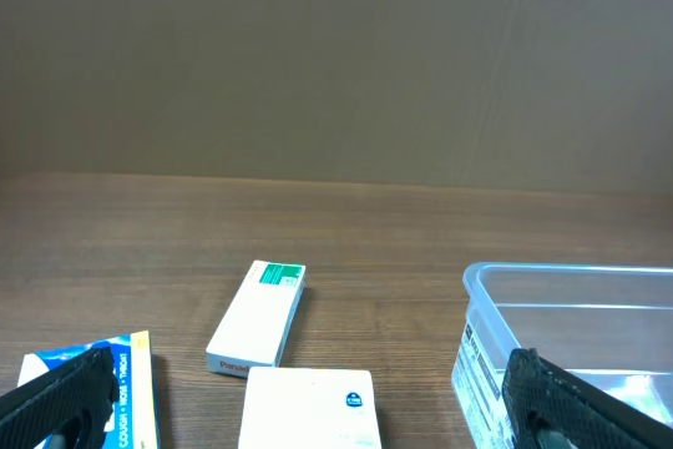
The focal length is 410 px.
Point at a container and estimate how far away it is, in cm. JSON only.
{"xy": [612, 319], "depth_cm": 29.7}
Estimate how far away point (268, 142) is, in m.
0.592
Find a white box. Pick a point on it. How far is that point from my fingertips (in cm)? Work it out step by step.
Where the fingertips would meet: pixel (308, 369), depth: about 9.5 cm
White box: pixel (249, 338), depth: about 30.1 cm
Ahead = object depth - fingertip depth = 30.1 - 9.5 = 20.6 cm
Right of the fingertips: about -4.6 cm
Down from the fingertips: about 5.0 cm
Total distance = sqrt(ahead^2 + right^2 + down^2) = sqrt(20.6^2 + (-4.6)^2 + 5.0^2) = 21.7 cm
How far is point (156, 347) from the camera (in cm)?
32.0
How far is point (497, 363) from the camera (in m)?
0.212
